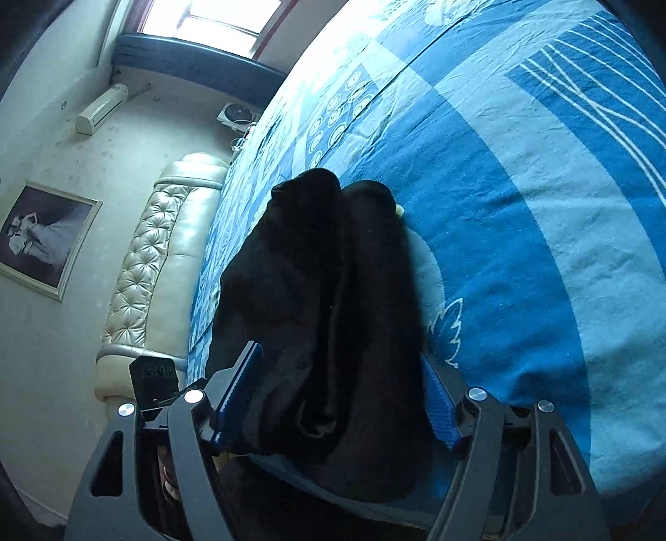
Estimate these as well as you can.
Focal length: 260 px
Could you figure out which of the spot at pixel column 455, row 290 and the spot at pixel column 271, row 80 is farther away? The spot at pixel column 271, row 80
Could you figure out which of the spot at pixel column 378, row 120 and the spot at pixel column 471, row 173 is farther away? The spot at pixel column 378, row 120
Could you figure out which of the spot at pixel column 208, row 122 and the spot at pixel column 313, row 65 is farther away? The spot at pixel column 208, row 122
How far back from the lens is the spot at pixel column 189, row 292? 124.6 centimeters
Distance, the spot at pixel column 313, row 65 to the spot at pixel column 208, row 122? 232.4 centimeters
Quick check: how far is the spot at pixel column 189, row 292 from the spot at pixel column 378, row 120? 137.7 centimeters
